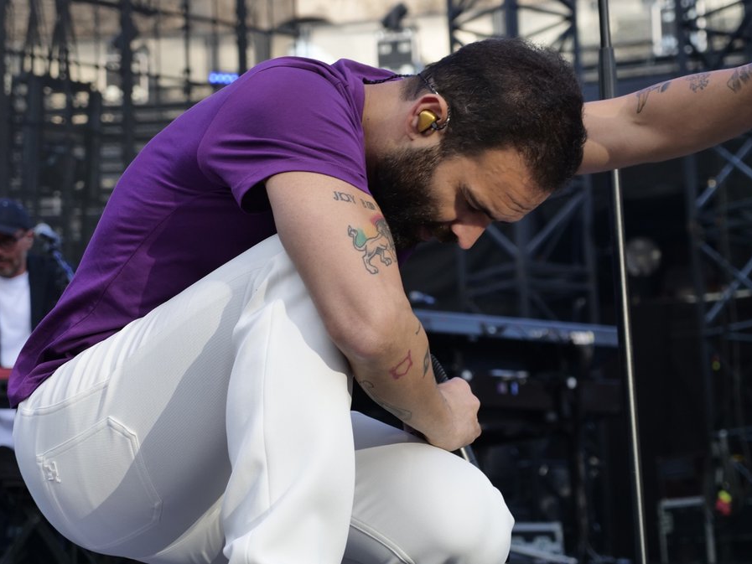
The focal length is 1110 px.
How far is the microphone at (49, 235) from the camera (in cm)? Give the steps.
Edge pixels: (35, 225), (61, 244)
Physical size parallel to the image plane ≈ 12.3 cm
Size in the image = sqrt((61 - 35)^2 + (244 - 225)^2) = 32 px
Depth = focal length * physical size / size in the image = 1110 * 12.3 / 32 = 426.7 cm
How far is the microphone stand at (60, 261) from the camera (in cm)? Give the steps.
Edge pixels: (47, 236), (68, 281)
Physical size parallel to the image plane ≈ 19.7 cm
Size in the image = sqrt((68 - 47)^2 + (281 - 236)^2) = 50 px
Depth = focal length * physical size / size in the image = 1110 * 19.7 / 50 = 437.3 cm
